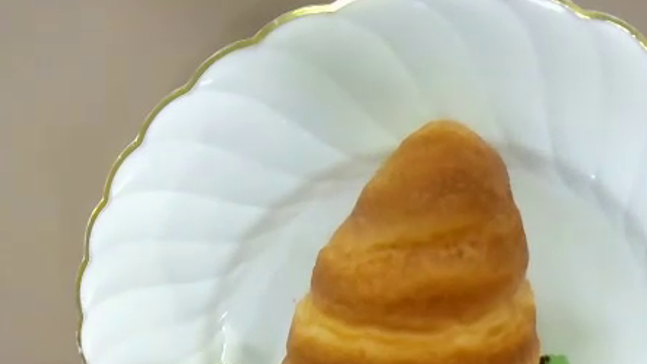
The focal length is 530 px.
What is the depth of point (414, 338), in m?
0.110
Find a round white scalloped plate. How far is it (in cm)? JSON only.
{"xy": [335, 88], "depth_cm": 12.0}
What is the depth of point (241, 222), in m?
0.134
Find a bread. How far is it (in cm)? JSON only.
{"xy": [409, 336], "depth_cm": 11.0}
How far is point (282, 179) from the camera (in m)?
0.130
